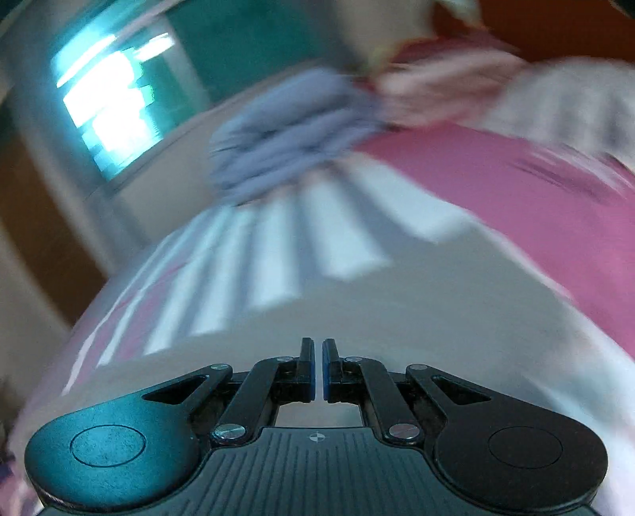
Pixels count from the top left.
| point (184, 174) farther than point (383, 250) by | 4.2 feet. |
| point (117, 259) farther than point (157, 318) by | 3.7 feet. |
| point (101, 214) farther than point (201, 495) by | 4.4 feet. |
